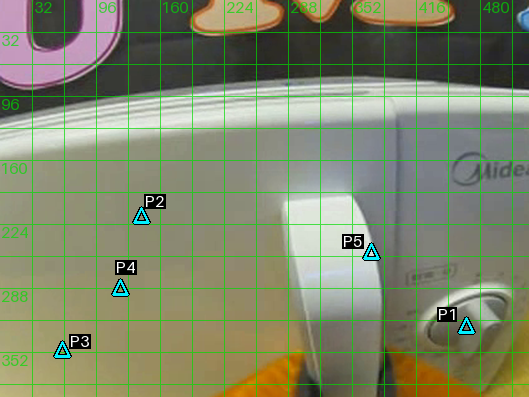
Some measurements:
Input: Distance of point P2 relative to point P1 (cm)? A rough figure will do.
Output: About 13 centimetres.
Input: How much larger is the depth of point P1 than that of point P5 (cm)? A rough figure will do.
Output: Depth difference is 4 centimetres.
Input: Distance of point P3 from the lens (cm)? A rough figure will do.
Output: The depth is 15 centimetres.
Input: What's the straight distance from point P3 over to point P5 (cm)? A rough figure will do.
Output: The distance is about 15 centimetres.
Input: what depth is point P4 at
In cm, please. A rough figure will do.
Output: It's about 13 centimetres away.
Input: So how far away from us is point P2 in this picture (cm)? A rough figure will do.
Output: Somewhere near 12 centimetres.
